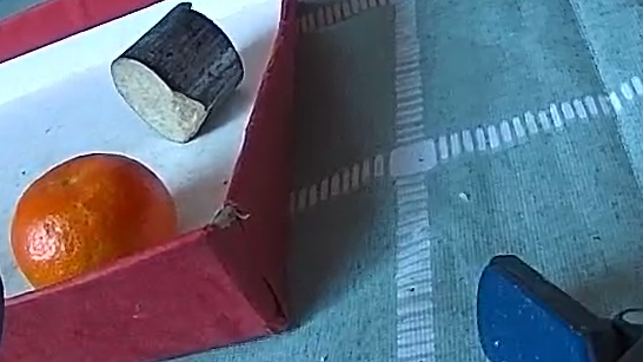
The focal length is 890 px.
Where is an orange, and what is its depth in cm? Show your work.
Pixel: (90, 211)
Opposite edges: (10, 242), (162, 182)
Span in the image = sqrt((162 - 10)^2 + (242 - 182)^2) = 163 px
Real span: about 4.4 cm
Depth = focal length * real span / span in the image = 890 * 4.4 / 163 = 24.0 cm
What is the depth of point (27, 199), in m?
0.234
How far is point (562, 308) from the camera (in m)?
0.106
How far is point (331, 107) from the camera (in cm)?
27.5
